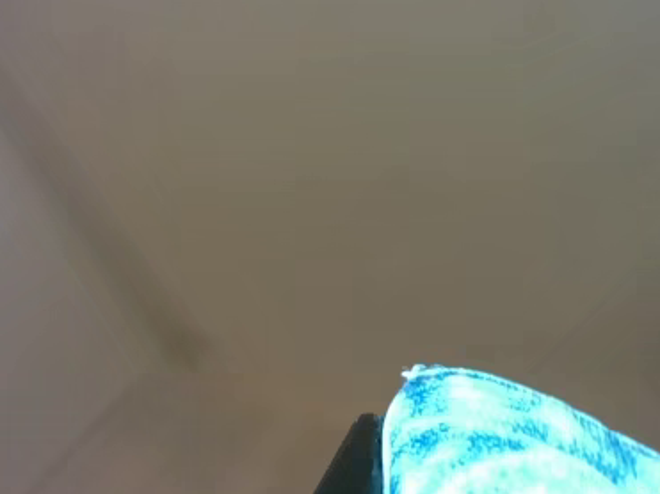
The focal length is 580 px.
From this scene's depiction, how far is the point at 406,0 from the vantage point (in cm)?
45.6

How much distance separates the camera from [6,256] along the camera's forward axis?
93.4 cm

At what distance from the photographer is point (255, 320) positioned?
0.893 metres

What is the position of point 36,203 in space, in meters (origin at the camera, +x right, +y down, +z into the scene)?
(-0.446, -0.068, 0.950)

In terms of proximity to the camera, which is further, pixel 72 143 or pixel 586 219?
pixel 72 143

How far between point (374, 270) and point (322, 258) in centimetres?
7.3

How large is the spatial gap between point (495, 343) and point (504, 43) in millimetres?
338

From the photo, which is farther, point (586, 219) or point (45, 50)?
point (45, 50)

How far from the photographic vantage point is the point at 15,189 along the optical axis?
0.928 meters

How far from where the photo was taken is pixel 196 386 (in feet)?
3.455

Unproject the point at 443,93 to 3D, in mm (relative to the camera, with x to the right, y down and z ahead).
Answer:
(98, -131, 482)

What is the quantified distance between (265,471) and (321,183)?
0.444 meters

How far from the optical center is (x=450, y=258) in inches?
23.26

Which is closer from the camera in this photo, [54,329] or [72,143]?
[72,143]

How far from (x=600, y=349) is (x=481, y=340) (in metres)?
0.135

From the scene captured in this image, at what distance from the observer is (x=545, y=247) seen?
1.690 ft

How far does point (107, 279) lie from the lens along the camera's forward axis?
3.438ft
